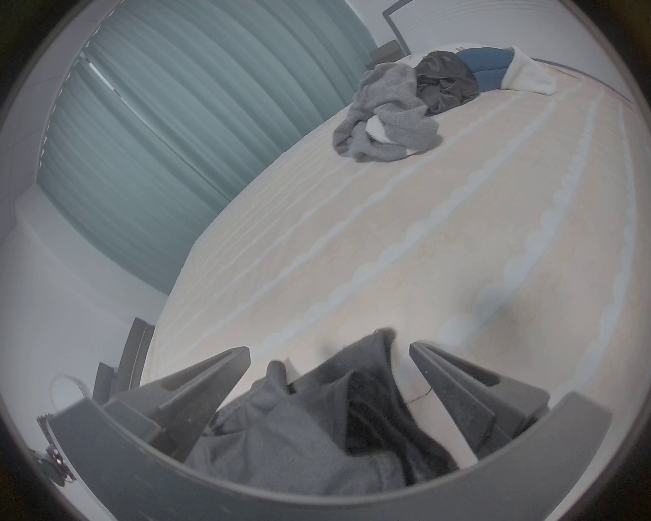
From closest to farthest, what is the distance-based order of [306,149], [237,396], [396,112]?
[237,396], [396,112], [306,149]

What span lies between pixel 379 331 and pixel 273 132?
4.743 feet

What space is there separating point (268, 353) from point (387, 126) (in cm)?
31.0

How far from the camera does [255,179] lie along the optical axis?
0.925m

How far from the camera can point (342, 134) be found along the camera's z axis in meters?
0.305

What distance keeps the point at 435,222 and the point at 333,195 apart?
15.7cm

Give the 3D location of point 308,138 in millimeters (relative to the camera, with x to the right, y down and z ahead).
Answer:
(-85, -605, 759)

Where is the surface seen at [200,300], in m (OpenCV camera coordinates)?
(-0.298, 0.092, 0.359)

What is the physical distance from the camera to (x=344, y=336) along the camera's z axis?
12.4cm

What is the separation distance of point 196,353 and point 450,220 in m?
0.395

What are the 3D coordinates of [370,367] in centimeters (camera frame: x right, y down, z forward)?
(2.6, 6.2, 9.3)

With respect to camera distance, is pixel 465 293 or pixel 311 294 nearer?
pixel 465 293

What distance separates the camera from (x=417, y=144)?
0.596 feet

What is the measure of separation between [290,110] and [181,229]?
139.5cm

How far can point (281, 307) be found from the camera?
0.596ft

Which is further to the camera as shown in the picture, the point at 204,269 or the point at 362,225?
the point at 204,269

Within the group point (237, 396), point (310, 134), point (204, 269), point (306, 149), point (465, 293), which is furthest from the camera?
point (310, 134)

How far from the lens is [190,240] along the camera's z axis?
1.455m

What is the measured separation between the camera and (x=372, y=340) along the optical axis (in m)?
0.101

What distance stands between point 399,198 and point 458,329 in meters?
0.134

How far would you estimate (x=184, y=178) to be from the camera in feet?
3.599

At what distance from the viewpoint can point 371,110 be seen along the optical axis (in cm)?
23.1

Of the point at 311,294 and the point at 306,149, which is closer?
the point at 311,294
